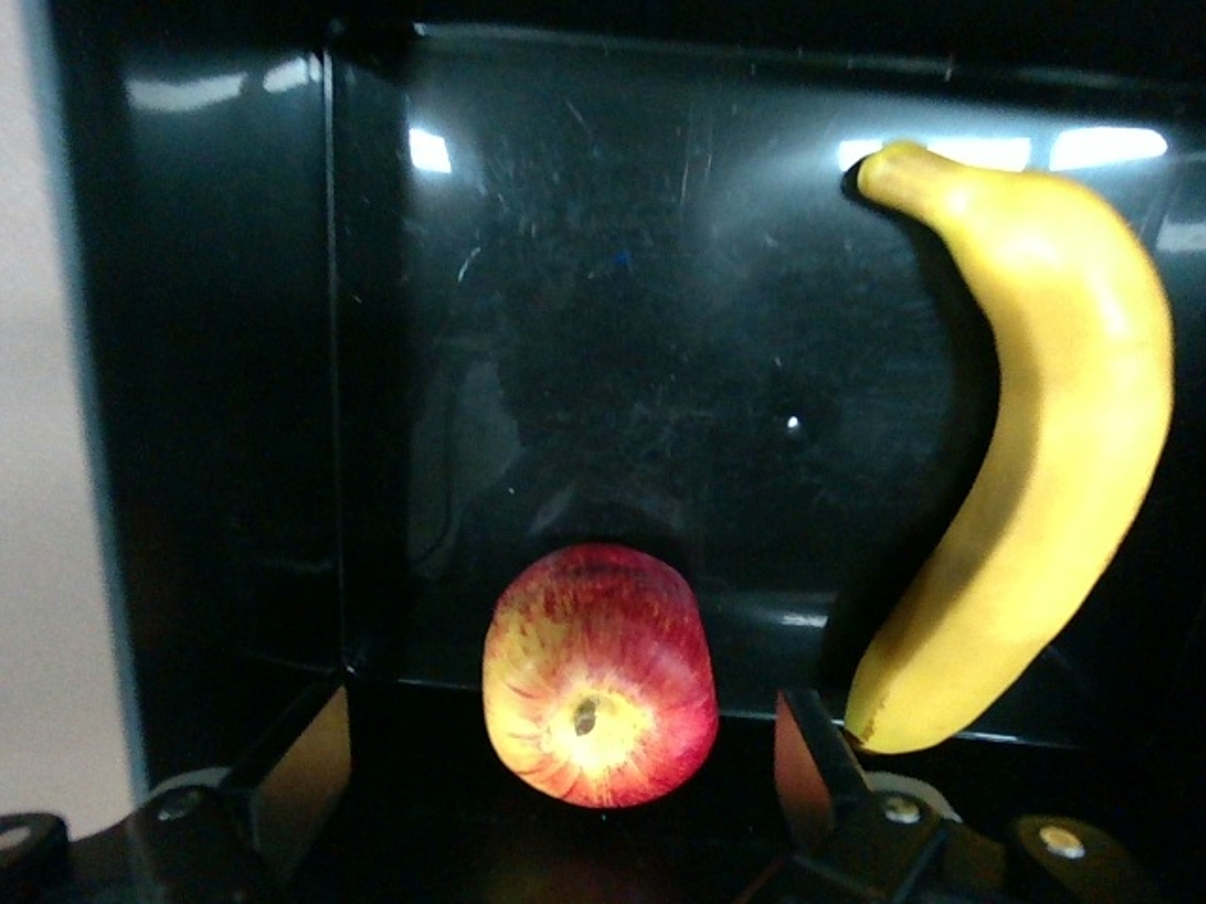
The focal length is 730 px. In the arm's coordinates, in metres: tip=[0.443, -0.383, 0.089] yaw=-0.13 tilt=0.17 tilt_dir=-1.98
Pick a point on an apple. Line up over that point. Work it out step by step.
Apple: pixel (598, 675)
Going straight down, the gripper lands at: (575, 666)
Error right in the picture ≈ 0.006 m
Error up in the picture ≈ -0.003 m
Picture right, in the arm's axes = (cos(yaw), sin(yaw)) = (cos(-0.13), sin(-0.13)) = (0.992, -0.130)
Picture up, in the arm's axes = (-sin(yaw), cos(yaw)) = (0.130, 0.992)
Move = error right · picture right + error up · picture up = 0.006 · (0.992, -0.130) + (-0.003) · (0.130, 0.992) = (0.006, -0.004) m
New position = tip + move = (0.443, -0.383) + (0.006, -0.004) = (0.449, -0.387) m
Length of the move = √(0.006² + (-0.004)²) = 0.007 m
Already lined up (within 0.02 m)? 0.007 < 0.02, so yes
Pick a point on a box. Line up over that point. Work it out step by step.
Box: pixel (622, 339)
Going straight down, the gripper lands at: (575, 666)
Error right in the picture ≈ 0.012 m
Error up in the picture ≈ 0.079 m
Picture right, in the arm's axes = (cos(yaw), sin(yaw)) = (cos(-0.13), sin(-0.13)) = (0.992, -0.130)
Picture up, in the arm's axes = (-sin(yaw), cos(yaw)) = (0.130, 0.992)
Move = error right · picture right + error up · picture up = 0.012 · (0.992, -0.130) + 0.079 · (0.130, 0.992) = (0.022, 0.077) m
New position = tip + move = (0.443, -0.383) + (0.022, 0.077) = (0.465, -0.306) m
Length of the move = √(0.022² + 0.077²) = 0.080 m
Already lined up (within 0.02 m)? 0.080 ≥ 0.02, so no
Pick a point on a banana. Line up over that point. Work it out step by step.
Banana: pixel (1027, 473)
Going straight down, the gripper lands at: (575, 666)
Error right in the picture ≈ 0.125 m
Error up in the picture ≈ 0.044 m
Picture right, in the arm's axes = (cos(yaw), sin(yaw)) = (cos(-0.13), sin(-0.13)) = (0.992, -0.130)
Picture up, in the arm's axes = (-sin(yaw), cos(yaw)) = (0.130, 0.992)
Move = error right · picture right + error up · picture up = 0.125 · (0.992, -0.130) + 0.044 · (0.130, 0.992) = (0.130, 0.027) m
New position = tip + move = (0.443, -0.383) + (0.130, 0.027) = (0.573, -0.356) m
Length of the move = √(0.130² + 0.027²) = 0.133 m
Already lined up (within 0.02 m)? 0.133 ≥ 0.02, so no
